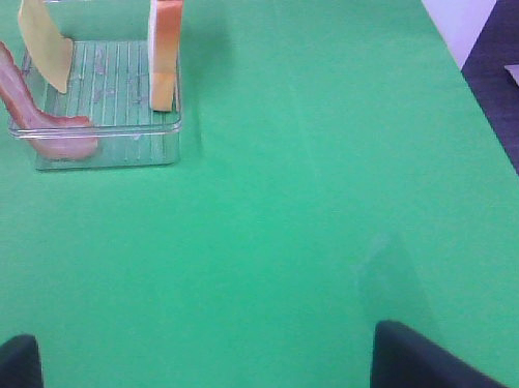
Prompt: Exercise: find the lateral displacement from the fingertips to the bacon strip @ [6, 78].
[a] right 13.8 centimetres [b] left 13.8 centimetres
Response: [b] left 13.8 centimetres

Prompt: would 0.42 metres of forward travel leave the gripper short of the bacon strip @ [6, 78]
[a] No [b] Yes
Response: [a] No

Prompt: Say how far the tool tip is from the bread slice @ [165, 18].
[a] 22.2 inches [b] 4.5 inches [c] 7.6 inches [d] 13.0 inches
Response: [d] 13.0 inches

